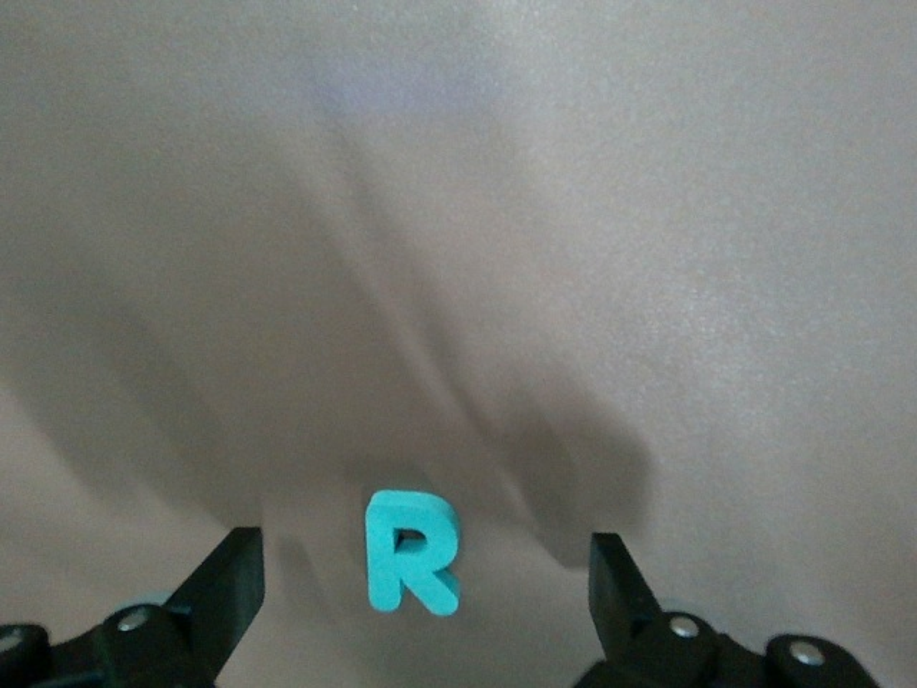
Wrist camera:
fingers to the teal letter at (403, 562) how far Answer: 1.9 centimeters, roughly.
